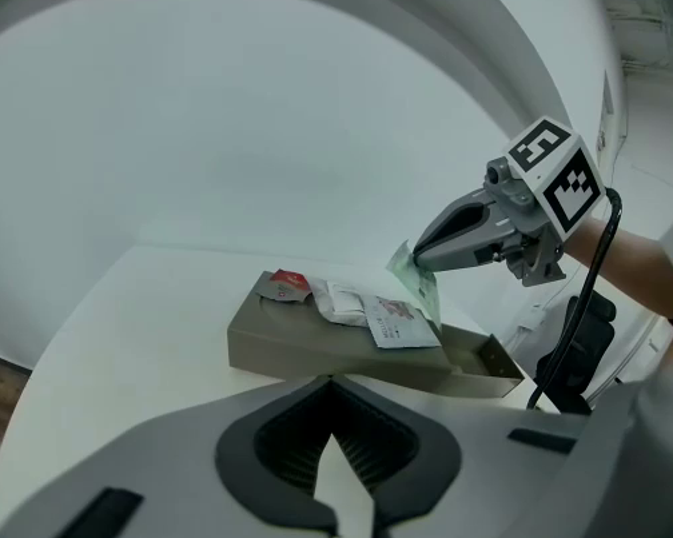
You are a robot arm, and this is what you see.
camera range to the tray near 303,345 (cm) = 18.2
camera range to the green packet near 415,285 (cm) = 19.8
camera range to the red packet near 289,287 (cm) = 24.8
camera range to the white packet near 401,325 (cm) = 23.7
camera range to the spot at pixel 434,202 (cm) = 54.9
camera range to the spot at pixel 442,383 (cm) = 21.8
